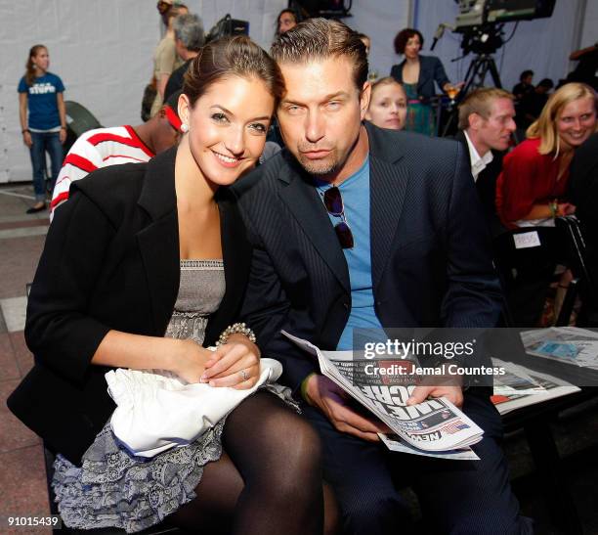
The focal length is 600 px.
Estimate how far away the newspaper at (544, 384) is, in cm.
219.0
